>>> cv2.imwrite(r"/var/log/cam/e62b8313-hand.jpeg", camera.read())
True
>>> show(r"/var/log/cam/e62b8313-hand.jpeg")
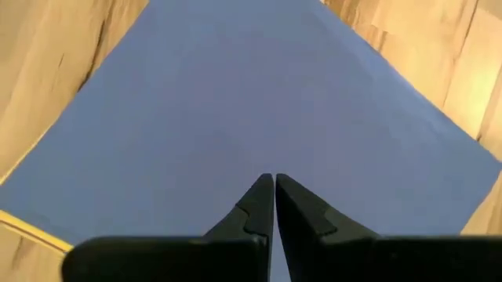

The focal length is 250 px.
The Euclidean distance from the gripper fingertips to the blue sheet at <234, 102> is 9.8 cm.
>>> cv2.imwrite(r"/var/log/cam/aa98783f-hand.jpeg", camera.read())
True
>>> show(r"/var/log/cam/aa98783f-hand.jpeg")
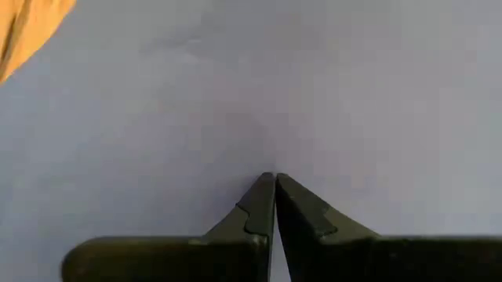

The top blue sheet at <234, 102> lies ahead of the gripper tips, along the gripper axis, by 0.5 cm.
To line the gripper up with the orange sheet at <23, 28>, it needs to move 9.1 cm left.
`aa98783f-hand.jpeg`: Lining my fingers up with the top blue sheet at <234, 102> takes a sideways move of 1.7 cm left.
